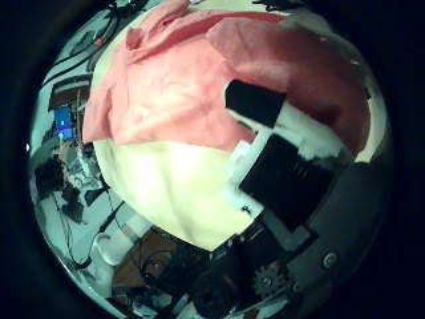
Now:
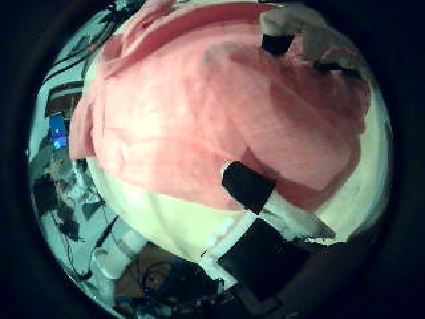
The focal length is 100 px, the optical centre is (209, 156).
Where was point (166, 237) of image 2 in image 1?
[171, 217]
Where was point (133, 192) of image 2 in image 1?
[144, 170]
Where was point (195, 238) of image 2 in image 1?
[200, 214]
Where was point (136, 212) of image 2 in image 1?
[143, 192]
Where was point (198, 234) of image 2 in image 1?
[203, 209]
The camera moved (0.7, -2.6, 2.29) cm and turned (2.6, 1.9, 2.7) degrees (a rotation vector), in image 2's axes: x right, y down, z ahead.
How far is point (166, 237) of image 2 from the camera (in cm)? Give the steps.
Same point in image 1: (171, 217)
Lens distortion: too large to triangulate
Depth by eye ≈ 19.0 cm
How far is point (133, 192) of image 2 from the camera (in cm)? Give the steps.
Same point in image 1: (144, 170)
Lens distortion: too large to triangulate
Depth by eye ≈ 16.4 cm
